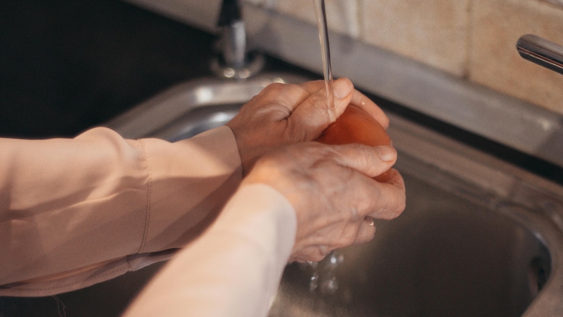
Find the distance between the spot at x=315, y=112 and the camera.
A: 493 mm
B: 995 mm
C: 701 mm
B
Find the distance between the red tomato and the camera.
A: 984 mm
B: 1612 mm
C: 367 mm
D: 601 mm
A
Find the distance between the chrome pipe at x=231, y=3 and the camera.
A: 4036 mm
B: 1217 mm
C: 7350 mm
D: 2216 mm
B
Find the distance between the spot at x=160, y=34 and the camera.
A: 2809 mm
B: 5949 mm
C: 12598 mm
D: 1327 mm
D
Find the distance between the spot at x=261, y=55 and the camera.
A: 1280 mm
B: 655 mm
A
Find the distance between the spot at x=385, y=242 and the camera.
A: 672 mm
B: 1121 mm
B
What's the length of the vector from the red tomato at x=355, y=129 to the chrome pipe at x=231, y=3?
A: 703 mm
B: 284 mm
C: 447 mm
B
